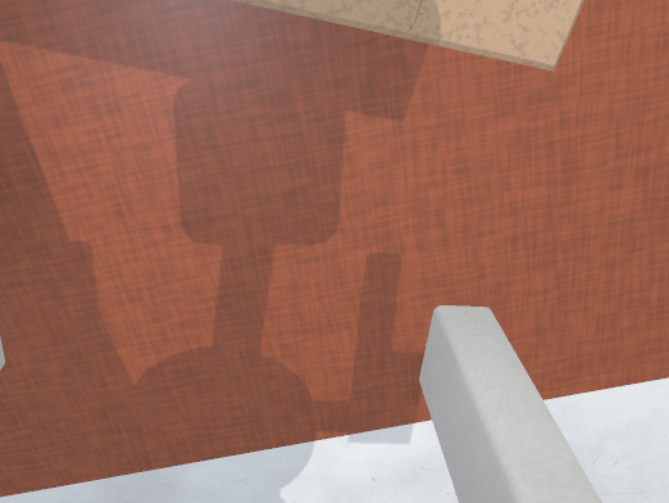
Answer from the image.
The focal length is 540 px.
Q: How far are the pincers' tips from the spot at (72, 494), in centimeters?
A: ~15 cm.
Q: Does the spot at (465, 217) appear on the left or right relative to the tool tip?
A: Right.
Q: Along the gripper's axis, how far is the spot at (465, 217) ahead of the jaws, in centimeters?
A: ~6 cm.
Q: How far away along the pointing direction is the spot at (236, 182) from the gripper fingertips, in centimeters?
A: ~6 cm.
